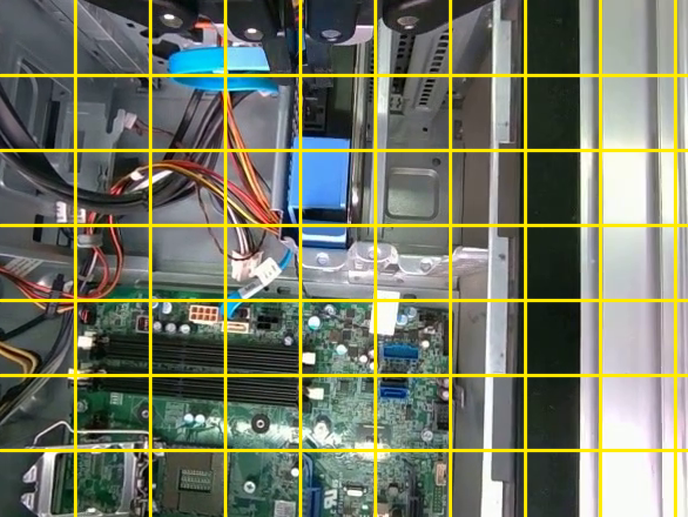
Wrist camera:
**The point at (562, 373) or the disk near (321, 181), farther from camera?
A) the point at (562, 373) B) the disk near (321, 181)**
B)

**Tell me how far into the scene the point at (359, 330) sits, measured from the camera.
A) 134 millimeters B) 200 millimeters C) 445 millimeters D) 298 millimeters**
D)

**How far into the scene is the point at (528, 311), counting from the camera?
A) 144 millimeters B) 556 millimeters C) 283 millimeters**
A)

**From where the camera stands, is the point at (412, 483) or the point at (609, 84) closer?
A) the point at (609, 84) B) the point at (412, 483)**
B)

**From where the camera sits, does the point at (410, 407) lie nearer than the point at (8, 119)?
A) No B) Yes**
A)

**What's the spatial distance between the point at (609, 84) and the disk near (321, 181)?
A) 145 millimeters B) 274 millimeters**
B)

